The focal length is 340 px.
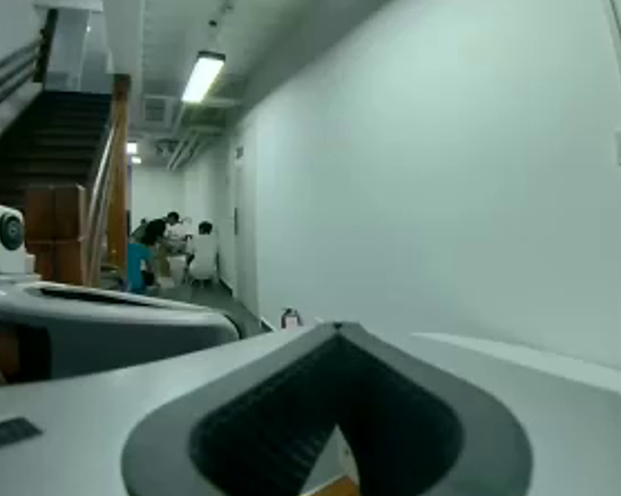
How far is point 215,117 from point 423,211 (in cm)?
406.8

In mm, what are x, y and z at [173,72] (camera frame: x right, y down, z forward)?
(-1508, -1778, 3165)

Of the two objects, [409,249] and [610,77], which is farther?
[409,249]

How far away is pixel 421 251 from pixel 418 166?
0.349 meters

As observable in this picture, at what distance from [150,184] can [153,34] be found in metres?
3.916

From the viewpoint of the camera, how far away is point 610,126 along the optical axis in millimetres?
609

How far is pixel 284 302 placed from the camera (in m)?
2.946

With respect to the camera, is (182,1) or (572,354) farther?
(182,1)

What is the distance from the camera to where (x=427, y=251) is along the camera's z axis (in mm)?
1311

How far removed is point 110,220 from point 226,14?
6.702 ft

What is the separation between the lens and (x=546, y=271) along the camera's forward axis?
2.824 ft

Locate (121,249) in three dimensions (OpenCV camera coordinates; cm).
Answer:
(-170.9, 6.4, 296.5)

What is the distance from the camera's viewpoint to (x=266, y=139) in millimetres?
2951

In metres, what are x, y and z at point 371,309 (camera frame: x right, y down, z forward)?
(0.308, 0.319, 1.740)

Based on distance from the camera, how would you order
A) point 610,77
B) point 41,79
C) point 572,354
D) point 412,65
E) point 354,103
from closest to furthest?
point 610,77, point 572,354, point 412,65, point 354,103, point 41,79

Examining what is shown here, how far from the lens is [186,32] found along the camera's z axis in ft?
7.534

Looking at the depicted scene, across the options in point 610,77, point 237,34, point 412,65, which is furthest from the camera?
point 237,34

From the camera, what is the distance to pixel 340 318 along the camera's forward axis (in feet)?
6.769

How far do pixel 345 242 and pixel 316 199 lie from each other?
1.395 feet

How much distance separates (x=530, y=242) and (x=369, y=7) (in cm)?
135.2

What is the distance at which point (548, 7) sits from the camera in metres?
0.655

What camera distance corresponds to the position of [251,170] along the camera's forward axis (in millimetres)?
3463

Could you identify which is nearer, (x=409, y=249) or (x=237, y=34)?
(x=409, y=249)
